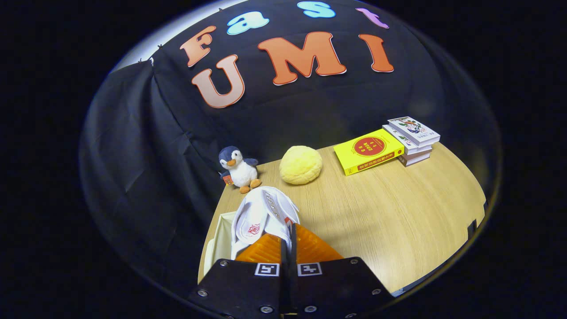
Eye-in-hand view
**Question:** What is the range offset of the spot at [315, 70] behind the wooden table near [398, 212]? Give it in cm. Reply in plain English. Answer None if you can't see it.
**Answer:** 19.9 centimetres.

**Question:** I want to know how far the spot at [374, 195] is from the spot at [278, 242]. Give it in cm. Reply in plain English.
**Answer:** The distance is about 41.2 centimetres.

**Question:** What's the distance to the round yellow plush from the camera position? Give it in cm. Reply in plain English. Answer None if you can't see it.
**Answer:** I'd estimate 49.5 centimetres.

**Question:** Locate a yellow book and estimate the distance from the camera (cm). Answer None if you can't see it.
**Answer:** [368, 151], 50.4 centimetres

